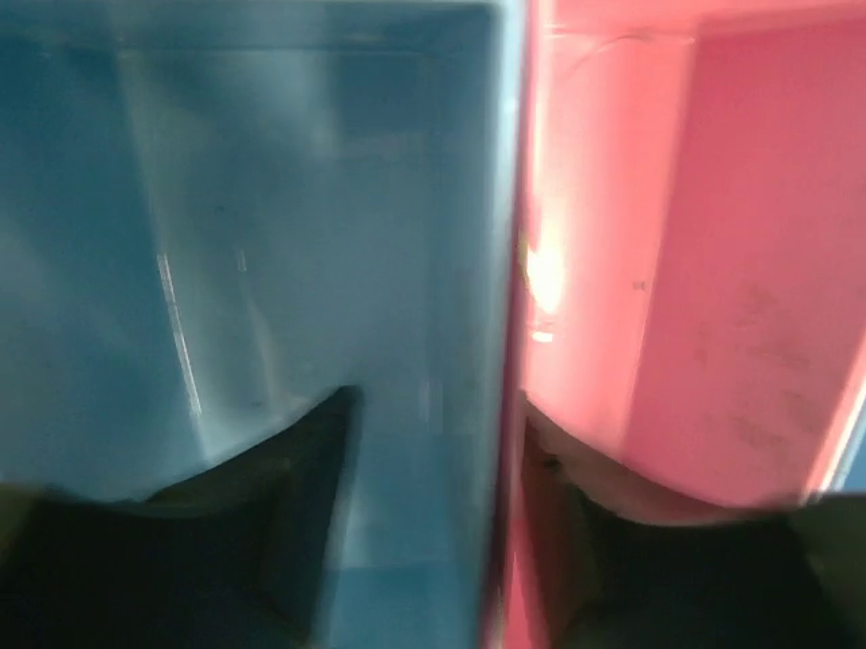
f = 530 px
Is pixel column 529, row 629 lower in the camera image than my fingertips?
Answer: Yes.
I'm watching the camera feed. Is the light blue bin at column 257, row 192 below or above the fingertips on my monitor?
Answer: Above.
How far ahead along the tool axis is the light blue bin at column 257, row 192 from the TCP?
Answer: ~3.5 cm.
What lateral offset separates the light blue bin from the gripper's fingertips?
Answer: Left: 4.5 cm.
